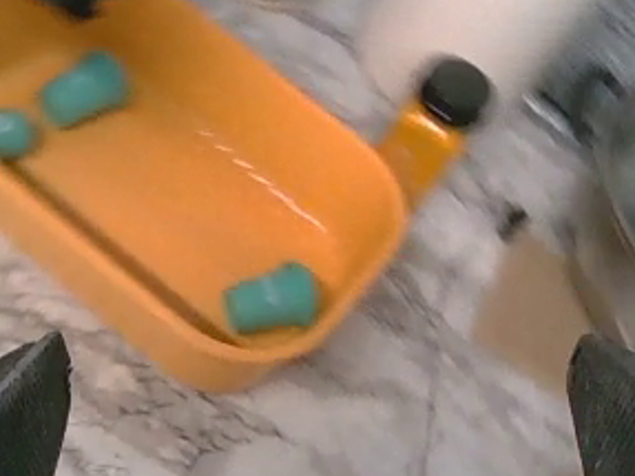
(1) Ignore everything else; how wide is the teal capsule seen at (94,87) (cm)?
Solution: To fit around the teal capsule seen at (94,87), the fingers should spread 2.8 centimeters.
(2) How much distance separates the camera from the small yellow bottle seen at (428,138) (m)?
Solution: The distance between the lens and the small yellow bottle seen at (428,138) is 0.472 meters.
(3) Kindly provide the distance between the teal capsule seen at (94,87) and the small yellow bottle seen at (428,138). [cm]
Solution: The estimated distance from the small yellow bottle seen at (428,138) to the teal capsule seen at (94,87) is 18.3 centimeters.
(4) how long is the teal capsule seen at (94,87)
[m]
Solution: Physically, the teal capsule seen at (94,87) is about 0.047 meters in length.
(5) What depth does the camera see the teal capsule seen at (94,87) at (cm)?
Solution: The estimated depth of the teal capsule seen at (94,87) from the camera is 46.9 centimeters.
